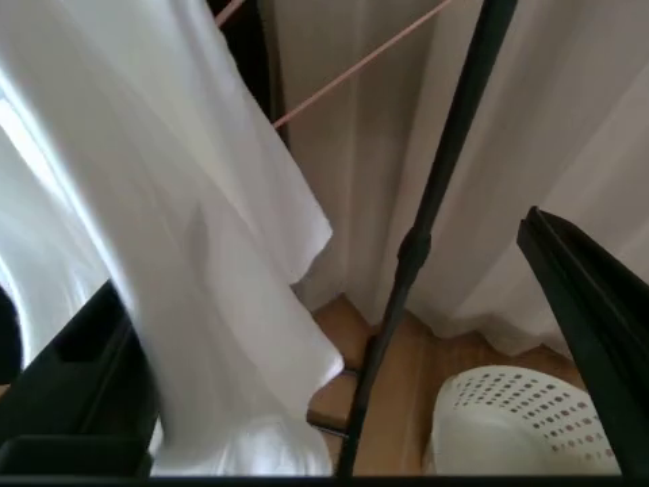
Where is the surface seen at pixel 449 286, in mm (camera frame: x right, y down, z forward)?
(300, 103, 1043)

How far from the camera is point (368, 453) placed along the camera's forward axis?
110.9cm

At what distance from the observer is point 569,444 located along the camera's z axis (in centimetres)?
98.3

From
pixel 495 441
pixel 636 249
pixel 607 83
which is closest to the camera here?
pixel 607 83

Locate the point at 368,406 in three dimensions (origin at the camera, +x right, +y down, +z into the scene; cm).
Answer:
(11.8, 43.5, 116.3)

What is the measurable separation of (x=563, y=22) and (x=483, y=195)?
1.048 ft

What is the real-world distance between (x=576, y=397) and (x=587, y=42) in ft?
2.415

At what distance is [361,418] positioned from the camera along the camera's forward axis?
114.3 centimetres

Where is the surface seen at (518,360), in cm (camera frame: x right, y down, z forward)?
(55.6, 33.5, 123.7)

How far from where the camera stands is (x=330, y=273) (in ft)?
3.784

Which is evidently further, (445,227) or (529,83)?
(445,227)

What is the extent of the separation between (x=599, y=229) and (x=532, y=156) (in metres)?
0.213

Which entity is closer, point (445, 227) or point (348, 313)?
point (445, 227)

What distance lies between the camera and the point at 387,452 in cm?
111.1

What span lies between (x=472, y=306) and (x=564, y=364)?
1.237ft

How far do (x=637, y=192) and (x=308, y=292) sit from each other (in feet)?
2.574

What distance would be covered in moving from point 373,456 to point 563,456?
0.447 m

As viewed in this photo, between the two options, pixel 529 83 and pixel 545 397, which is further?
pixel 545 397

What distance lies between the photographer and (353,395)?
43.95 inches

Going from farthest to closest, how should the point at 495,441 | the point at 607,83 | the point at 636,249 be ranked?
the point at 495,441 > the point at 636,249 > the point at 607,83

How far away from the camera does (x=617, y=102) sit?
1.761ft

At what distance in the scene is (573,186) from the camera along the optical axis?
67.7 cm

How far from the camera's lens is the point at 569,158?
0.630 m
